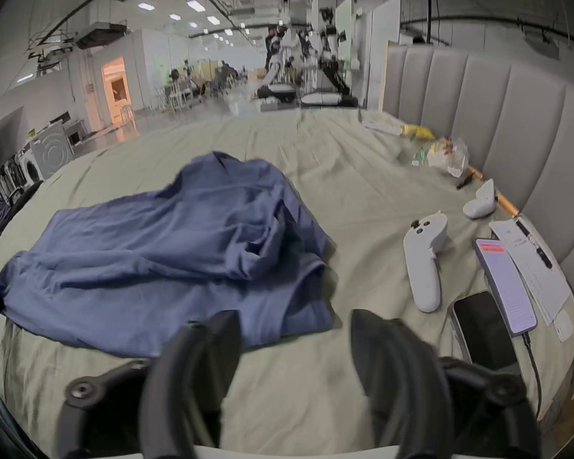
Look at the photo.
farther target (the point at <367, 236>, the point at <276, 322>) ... the point at <367, 236>
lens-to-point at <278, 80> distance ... 326.0 centimeters
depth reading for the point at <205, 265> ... 21.8 centimeters
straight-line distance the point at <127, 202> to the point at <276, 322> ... 37.3 centimeters
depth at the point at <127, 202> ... 33.6 centimeters
